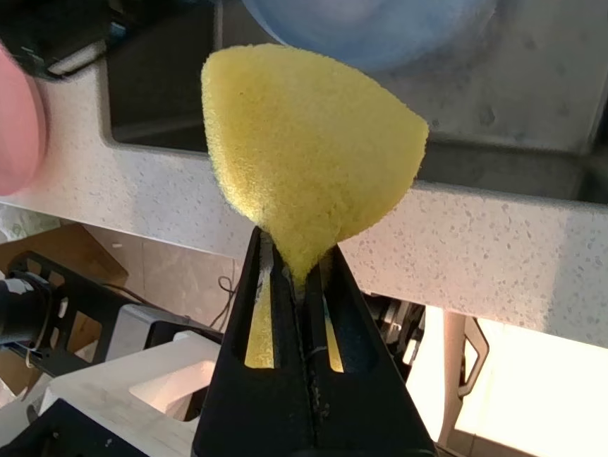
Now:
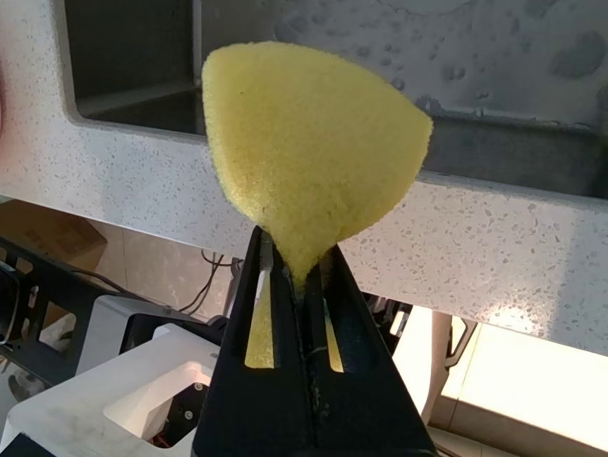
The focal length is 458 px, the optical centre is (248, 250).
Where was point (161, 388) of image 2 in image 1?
[180, 381]
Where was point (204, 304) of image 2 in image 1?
hidden
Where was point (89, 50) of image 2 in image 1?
[125, 85]
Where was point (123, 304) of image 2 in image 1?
[145, 313]
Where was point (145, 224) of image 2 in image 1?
[168, 234]
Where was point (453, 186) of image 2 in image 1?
[437, 191]
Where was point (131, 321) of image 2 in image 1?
[153, 327]
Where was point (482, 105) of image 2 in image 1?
[471, 131]
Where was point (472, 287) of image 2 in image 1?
[459, 282]
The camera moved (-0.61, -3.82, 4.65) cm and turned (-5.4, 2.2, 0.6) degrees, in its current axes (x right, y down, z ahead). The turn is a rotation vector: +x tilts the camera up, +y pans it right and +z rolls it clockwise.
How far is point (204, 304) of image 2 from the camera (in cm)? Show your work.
Same point in image 1: hidden, so can't triangulate
Estimated depth ≈ 155.3 cm
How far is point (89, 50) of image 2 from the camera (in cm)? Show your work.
Same point in image 1: (125, 85)
Lens distortion: small
With the camera's turn undone = (125, 85) rotated by (5.4, -2.2, -0.6) degrees = (99, 34)
Parallax in y = 34 - 50 = -16 px
Pixels from centre = 34 - 250 = -216 px
Depth = (focal length * move down - pixels from centre * move ahead) / parallax = (458 * (-3.82) - (-216) * 4.65) / (-16) = (-1749.56 - (-1004.4)) / (-16) = -745.16 / (-16) = 46.6 cm
